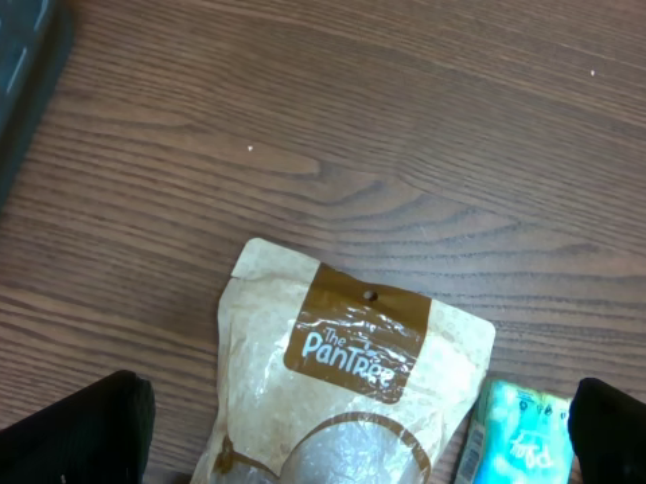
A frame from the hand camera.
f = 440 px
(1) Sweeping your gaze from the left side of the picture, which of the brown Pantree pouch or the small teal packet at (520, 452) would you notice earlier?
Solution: The brown Pantree pouch.
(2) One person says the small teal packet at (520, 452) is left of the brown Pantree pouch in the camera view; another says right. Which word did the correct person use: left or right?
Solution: Right.
